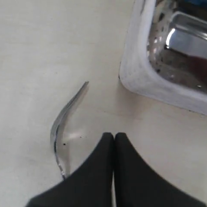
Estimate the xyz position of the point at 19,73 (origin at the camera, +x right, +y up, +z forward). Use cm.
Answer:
(-6.6, 2.4, 16.8)

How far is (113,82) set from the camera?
17.8 cm

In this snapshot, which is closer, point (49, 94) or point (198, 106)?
point (198, 106)

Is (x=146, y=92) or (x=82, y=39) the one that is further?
(x=82, y=39)

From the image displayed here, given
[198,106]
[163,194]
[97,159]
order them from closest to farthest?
[163,194], [97,159], [198,106]

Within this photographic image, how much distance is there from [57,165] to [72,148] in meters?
0.017

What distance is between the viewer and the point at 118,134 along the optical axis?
0.115 meters

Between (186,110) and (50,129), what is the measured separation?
0.117 metres

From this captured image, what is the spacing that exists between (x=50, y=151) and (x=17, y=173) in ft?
0.092

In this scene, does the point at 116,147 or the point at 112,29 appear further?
the point at 112,29

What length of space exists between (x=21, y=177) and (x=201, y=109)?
14.2cm

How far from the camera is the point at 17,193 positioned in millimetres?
165

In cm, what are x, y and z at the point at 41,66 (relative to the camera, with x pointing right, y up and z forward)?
(-4.9, 3.0, 17.0)

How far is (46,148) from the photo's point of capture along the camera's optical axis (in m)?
0.169

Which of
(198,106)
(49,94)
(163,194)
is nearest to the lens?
(163,194)

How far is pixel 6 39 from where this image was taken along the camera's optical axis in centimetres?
16.8

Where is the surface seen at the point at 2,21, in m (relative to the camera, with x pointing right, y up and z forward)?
(-0.079, 0.065, 0.168)

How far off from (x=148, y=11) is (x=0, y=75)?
0.122 m

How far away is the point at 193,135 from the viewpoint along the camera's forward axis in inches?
7.34

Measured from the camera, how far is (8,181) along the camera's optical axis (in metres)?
0.164

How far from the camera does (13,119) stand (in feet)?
0.545

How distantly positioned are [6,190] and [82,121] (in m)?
0.075

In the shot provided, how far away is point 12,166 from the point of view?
0.542 feet
